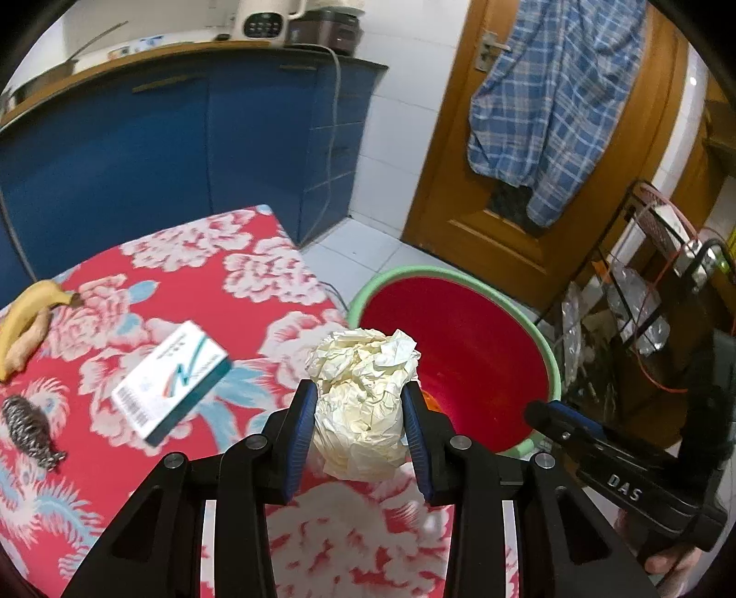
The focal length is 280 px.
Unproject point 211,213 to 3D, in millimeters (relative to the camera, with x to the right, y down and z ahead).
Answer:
(-383, -258, 622)

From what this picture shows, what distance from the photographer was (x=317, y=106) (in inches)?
27.81

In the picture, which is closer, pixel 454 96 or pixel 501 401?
pixel 501 401

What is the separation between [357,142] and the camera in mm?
1050

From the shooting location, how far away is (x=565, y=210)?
0.824 m

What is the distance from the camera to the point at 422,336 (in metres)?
0.416

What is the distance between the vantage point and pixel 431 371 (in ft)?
1.572

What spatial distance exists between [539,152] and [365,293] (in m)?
0.872

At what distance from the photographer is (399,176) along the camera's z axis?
1127 mm

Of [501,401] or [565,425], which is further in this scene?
[501,401]

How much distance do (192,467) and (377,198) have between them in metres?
1.321

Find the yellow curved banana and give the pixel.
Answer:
(28,318)

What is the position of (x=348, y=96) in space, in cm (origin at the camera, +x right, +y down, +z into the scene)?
(-4.6, -78.3, 80.2)

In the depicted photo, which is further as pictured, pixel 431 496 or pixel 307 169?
pixel 307 169

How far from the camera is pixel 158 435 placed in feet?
0.460

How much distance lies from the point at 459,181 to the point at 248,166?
2.566ft

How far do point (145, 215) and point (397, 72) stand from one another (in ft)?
3.357

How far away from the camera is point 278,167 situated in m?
0.741
